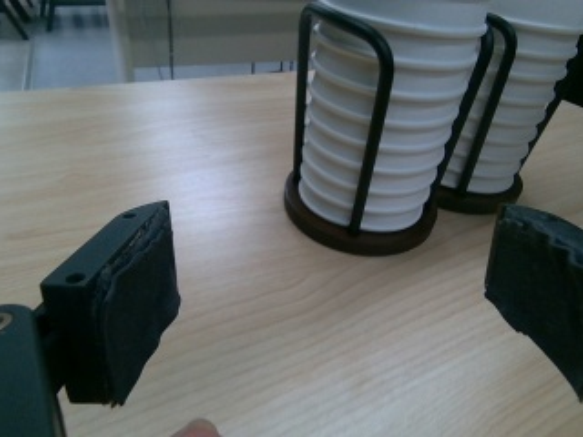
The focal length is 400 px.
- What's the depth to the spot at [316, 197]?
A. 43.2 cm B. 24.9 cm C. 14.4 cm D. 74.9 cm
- B
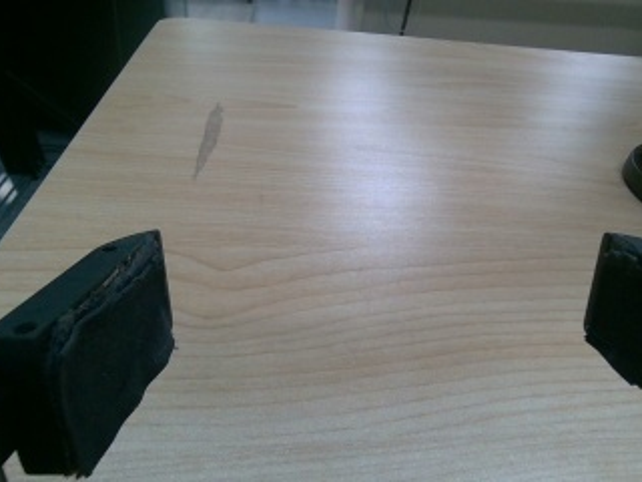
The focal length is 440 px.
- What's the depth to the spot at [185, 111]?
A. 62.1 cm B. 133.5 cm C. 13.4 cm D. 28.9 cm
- D
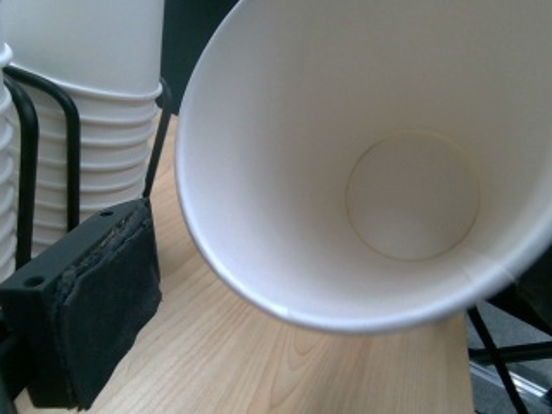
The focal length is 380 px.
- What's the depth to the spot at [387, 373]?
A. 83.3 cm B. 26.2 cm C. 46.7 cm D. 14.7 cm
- B
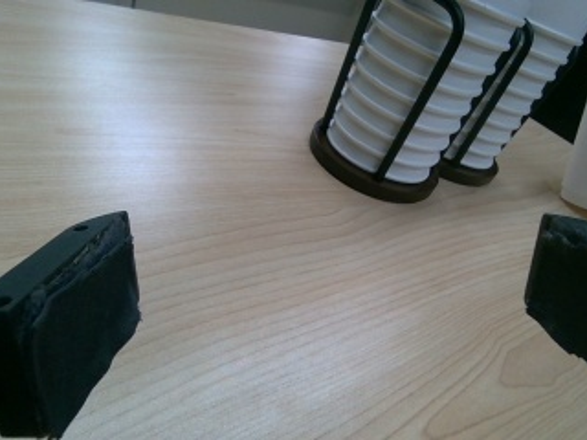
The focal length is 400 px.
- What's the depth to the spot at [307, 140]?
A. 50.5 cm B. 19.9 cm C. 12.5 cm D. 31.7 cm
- D
